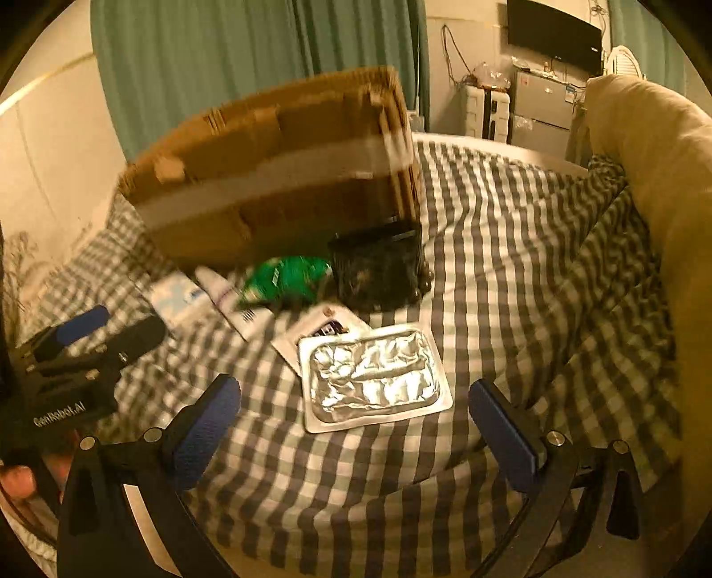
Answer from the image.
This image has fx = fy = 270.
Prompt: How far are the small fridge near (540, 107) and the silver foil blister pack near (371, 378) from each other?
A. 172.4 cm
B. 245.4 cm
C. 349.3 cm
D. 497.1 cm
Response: A.

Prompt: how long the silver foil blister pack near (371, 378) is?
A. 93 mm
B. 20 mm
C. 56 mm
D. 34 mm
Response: A.

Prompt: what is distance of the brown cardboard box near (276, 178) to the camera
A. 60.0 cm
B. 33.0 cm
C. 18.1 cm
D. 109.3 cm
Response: C.

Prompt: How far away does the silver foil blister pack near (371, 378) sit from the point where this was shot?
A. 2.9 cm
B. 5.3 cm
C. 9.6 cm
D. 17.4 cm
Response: D.

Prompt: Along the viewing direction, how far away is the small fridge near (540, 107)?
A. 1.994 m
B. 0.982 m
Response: B.

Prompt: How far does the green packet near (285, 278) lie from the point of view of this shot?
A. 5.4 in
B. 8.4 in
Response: B.

